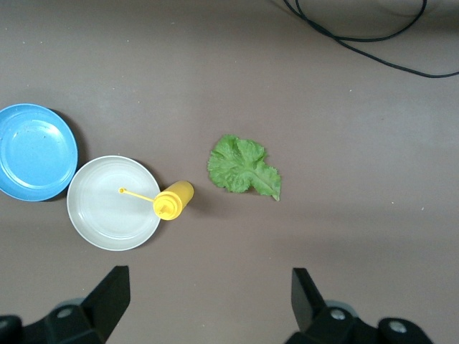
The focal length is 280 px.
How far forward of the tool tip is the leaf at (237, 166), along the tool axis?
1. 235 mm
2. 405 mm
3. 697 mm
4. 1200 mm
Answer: 2. 405 mm
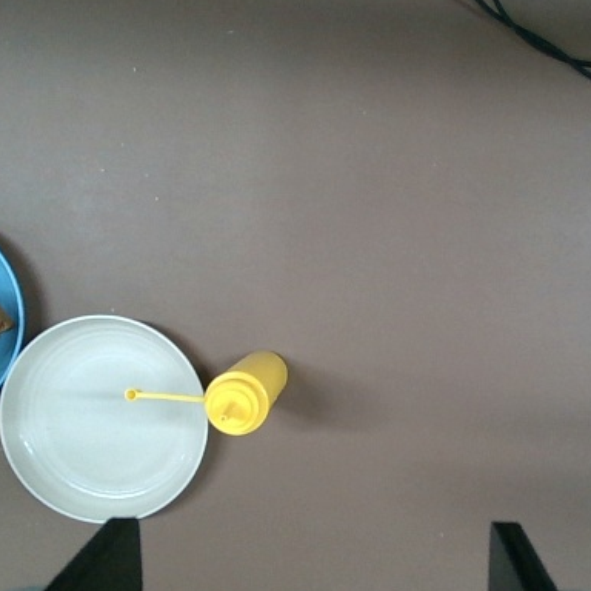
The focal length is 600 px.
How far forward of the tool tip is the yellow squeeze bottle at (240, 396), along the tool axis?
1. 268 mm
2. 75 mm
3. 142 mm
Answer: 1. 268 mm
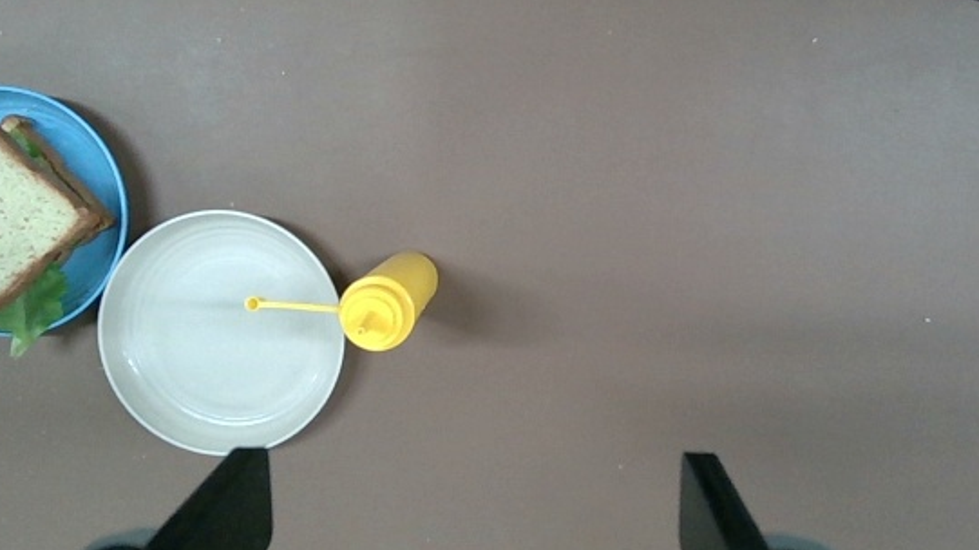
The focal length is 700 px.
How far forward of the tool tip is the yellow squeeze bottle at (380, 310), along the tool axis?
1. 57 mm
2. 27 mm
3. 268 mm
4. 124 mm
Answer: 3. 268 mm
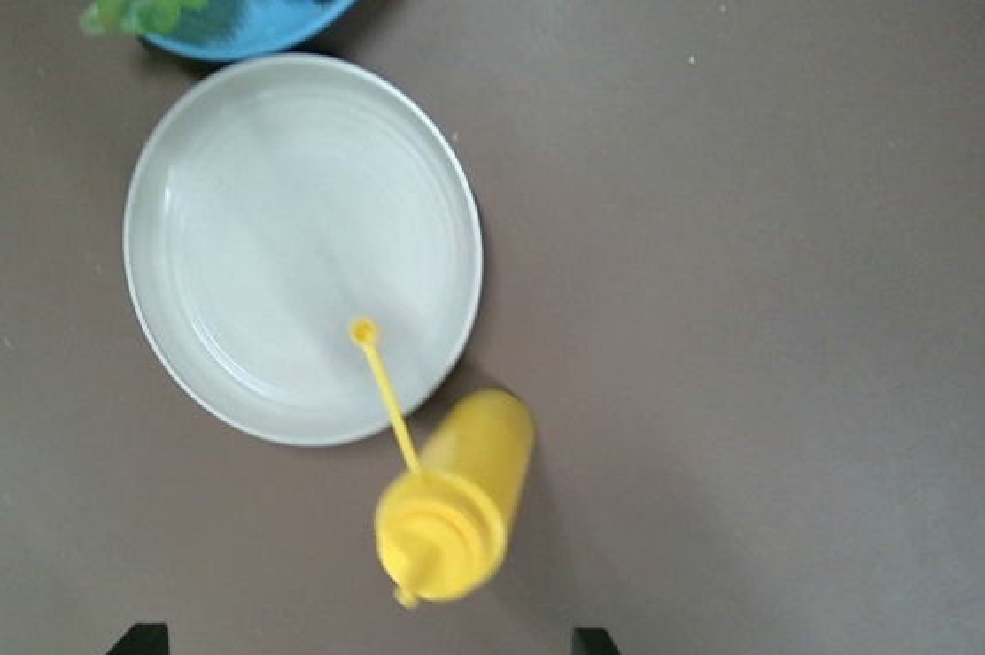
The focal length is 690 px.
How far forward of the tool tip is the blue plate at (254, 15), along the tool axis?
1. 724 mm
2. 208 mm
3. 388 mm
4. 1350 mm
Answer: 2. 208 mm
